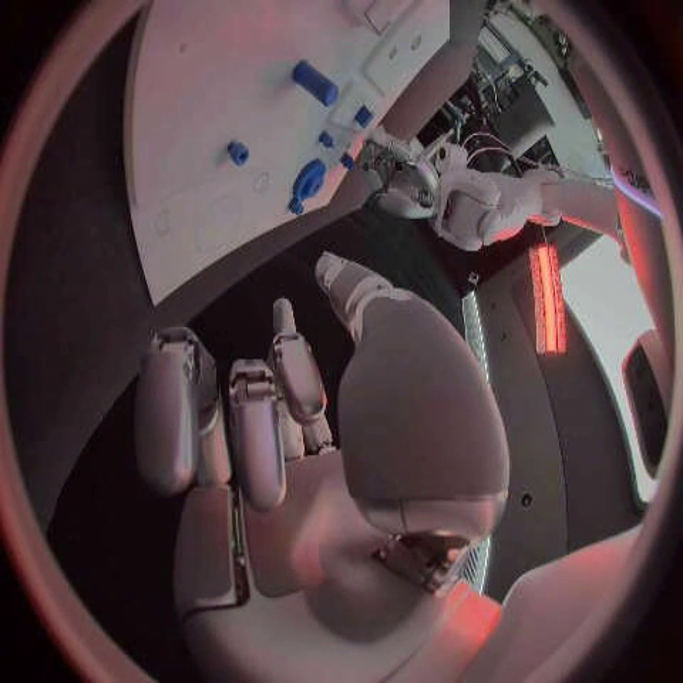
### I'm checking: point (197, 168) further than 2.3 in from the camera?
yes

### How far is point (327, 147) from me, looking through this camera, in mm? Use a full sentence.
Point (327, 147) is at a depth of 202 mm.

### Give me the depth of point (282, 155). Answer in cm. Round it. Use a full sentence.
Point (282, 155) is at a depth of 17 cm.

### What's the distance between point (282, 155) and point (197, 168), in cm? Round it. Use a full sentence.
A straight line from point (282, 155) to point (197, 168) would be 11 cm long.

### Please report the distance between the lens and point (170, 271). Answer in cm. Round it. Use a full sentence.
The camera sees point (170, 271) at a depth of 15 cm.

